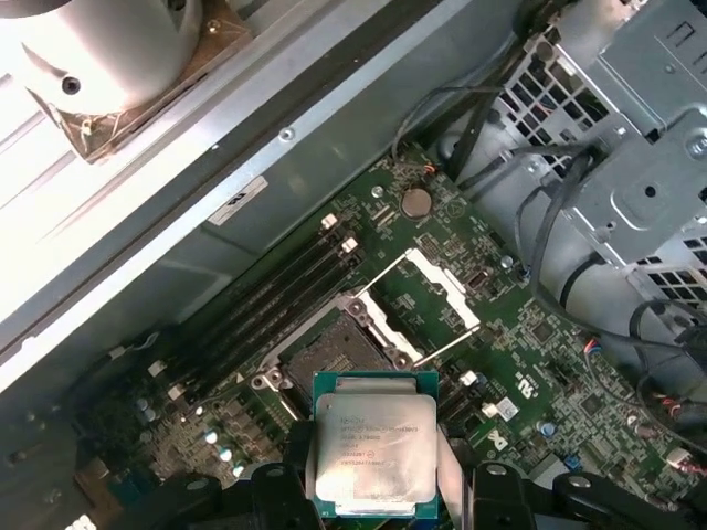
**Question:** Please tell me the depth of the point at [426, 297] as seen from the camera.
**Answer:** around 29.8 centimetres

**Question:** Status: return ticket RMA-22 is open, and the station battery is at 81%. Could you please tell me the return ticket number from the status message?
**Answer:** RMA-22

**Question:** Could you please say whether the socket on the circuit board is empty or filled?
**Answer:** The socket looks empty.

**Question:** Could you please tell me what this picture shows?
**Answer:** A gripper is holding a processor above a green motherboard inside a metal computer case.

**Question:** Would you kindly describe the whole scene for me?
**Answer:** The view looks down into an open metal computer case with a green motherboard, memory slots and several dark cables. A black gripper at the bottom holds a processor with a silvery metal lid. At the top left, outside the case, a pale rounded device sits on a brownish base.

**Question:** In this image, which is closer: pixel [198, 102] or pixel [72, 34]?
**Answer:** pixel [72, 34]

